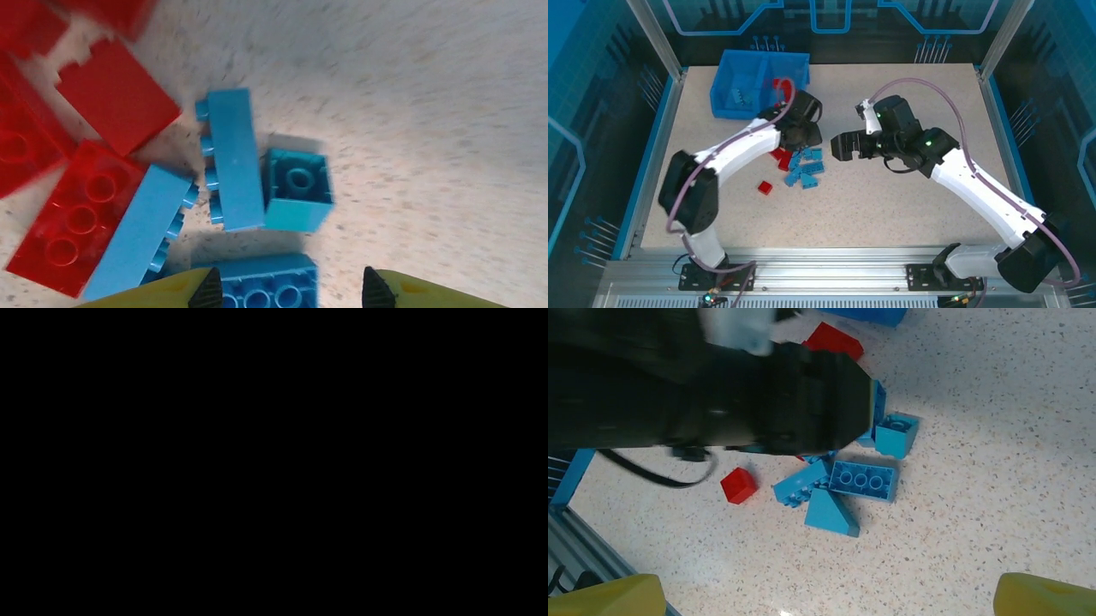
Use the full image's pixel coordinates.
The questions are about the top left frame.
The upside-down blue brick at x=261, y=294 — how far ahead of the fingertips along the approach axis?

roughly 2.3 inches

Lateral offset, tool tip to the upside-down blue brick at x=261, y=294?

0.6 inches to the left

